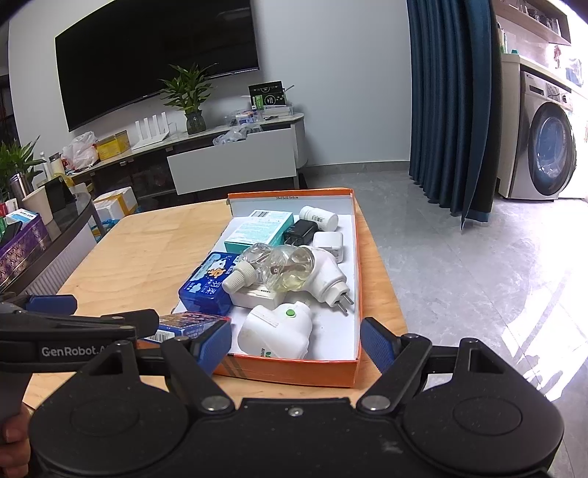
Of the white plug-in heater at (325, 273) and the surface at (137, 170), the camera is closer to the white plug-in heater at (325, 273).
Of the surface at (327, 142) and the surface at (425, 194), the camera is closer to the surface at (425, 194).
Of the surface at (134, 205) and the surface at (526, 309), the camera is closer to the surface at (526, 309).
